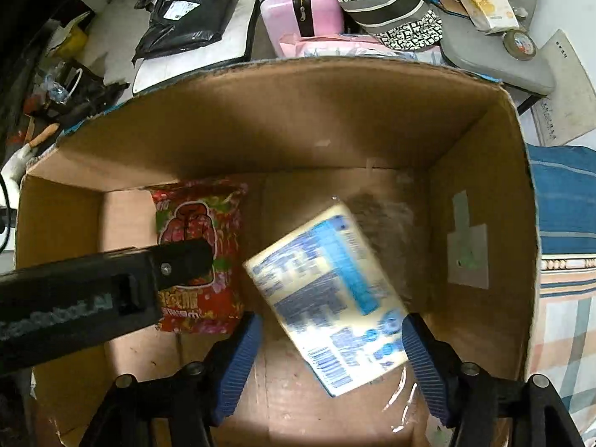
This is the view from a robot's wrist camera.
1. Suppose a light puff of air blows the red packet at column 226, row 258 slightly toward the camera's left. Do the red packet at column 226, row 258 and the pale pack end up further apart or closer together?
further apart
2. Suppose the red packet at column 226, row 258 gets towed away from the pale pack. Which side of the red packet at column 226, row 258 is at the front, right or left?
left
